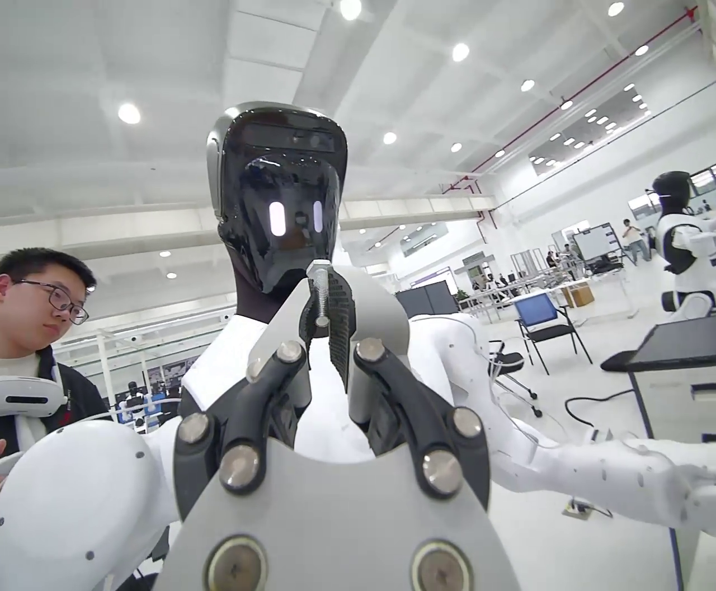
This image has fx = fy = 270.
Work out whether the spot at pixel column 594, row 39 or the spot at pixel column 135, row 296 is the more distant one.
spot at pixel column 135, row 296
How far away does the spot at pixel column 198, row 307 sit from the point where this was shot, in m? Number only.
6.1
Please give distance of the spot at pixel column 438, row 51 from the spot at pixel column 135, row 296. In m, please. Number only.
7.2
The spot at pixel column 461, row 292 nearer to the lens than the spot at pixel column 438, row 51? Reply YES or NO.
NO.
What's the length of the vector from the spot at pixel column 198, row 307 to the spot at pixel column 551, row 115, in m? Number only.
9.1
